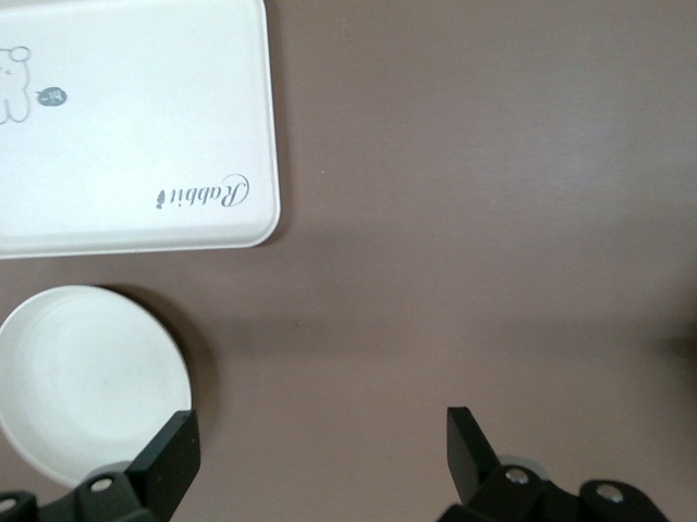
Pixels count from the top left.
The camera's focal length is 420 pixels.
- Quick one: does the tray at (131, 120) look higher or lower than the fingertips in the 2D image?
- Higher.
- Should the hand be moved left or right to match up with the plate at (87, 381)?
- Left.
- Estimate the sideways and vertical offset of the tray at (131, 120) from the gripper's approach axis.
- Left 17.8 centimetres, then up 16.0 centimetres.
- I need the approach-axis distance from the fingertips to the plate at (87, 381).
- 23.5 centimetres.
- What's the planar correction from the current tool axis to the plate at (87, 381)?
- Left 24.2 centimetres, then down 8.3 centimetres.
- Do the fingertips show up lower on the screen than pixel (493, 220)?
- Yes.
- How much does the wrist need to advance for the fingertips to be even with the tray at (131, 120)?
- 22.1 centimetres.
